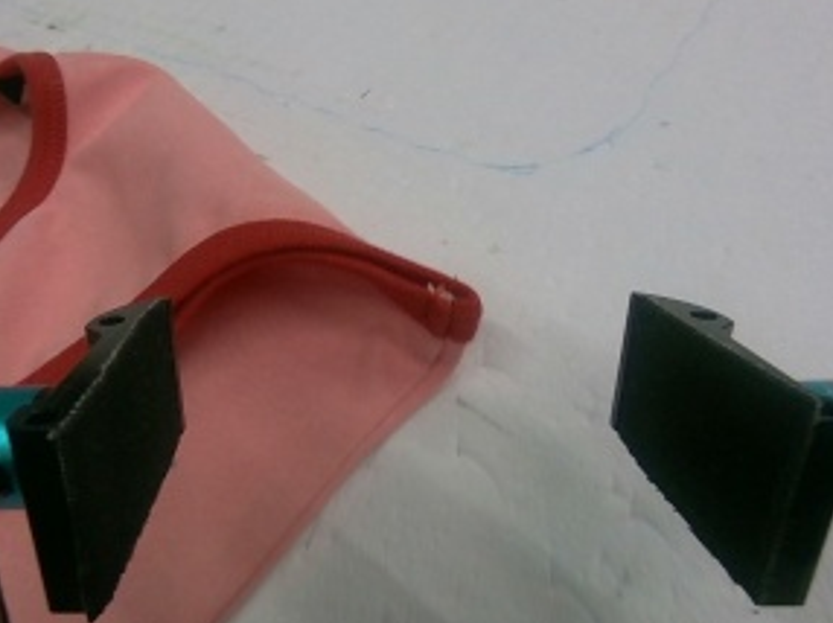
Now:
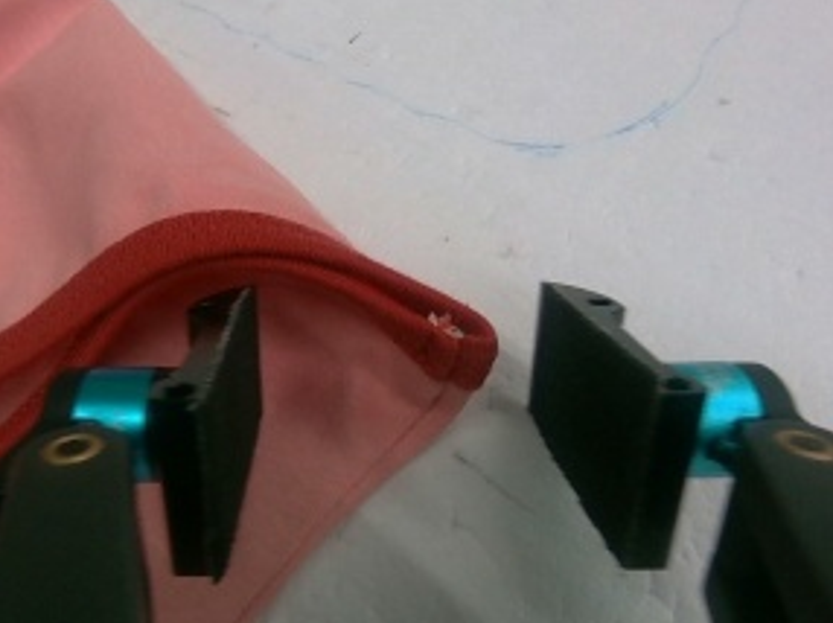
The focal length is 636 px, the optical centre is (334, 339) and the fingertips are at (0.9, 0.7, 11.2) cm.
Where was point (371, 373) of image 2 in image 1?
[387, 339]
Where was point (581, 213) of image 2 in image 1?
[552, 217]
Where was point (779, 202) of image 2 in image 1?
[710, 198]
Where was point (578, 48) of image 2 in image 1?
[546, 90]
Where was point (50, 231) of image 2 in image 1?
[135, 248]
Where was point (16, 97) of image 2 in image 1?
[101, 152]
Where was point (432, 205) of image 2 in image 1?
[432, 217]
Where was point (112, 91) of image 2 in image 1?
[179, 142]
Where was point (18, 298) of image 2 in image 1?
[113, 299]
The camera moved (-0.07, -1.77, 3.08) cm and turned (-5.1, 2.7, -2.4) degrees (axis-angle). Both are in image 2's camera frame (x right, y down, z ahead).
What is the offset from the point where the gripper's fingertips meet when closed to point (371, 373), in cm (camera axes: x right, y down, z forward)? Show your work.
Match in image 1: (387, 339)
Lens distortion: small
With the camera's turn undone = (387, 339) rotated by (5.1, -2.7, 2.4) degrees = (358, 284)
Parallax in y = 284 - 373 = -89 px
Pixels from centre = 284 - 339 = -55 px
Depth = (focal length × move down - pixels from centre × move ahead) / parallax = (636 × (-1.77) - (-55) × 3.08) / (-89) = (-1125.72 - (-169.4)) / (-89) = -956.32 / (-89) = 10.7 cm
Right of the camera = (x - centre x) × depth / focal length = (371 - 334) × 10.7 / 636 = 0.6 cm
Down from the camera = (y - centre y) × depth / focal length = (373 - 339) × 10.7 / 636 = 0.6 cm
From the fingertips = (right, down, depth) - fingertips = (0.6, 0.6, 10.7) - (0.9, 0.7, 11.2) = (-0.3, -0.1, -0.5) cm
Between the fingers? yes
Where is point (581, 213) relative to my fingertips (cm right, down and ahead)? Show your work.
Match in image 1: (552, 217)
Lens distortion: small
With the camera's turn undone = (552, 217) rotated by (5.1, -2.7, 2.4) degrees = (529, 168)
Parallax in x = 529 - 581 = -52 px
Pixels from centre = 529 - 334 = 195 px
Depth = (focal length × move right - pixels from centre × move ahead) / parallax = (636 × (-0.07) - 195 × 3.08) / (-52) = (-44.52 - 600.6) / (-52) = -645.12 / (-52) = 12.4 cm
Right of the camera = (x - centre x) × depth / focal length = (581 - 334) × 12.4 / 636 = 4.8 cm
Down from the camera = (y - centre y) × depth / focal length = (213 - 339) × 12.4 / 636 = -2.5 cm
From the fingertips = (right, down, depth) - fingertips = (4.8, -2.5, 12.4) - (0.9, 0.7, 11.2) = (3.9, -3.2, 1.2) cm
Between the fingers? no
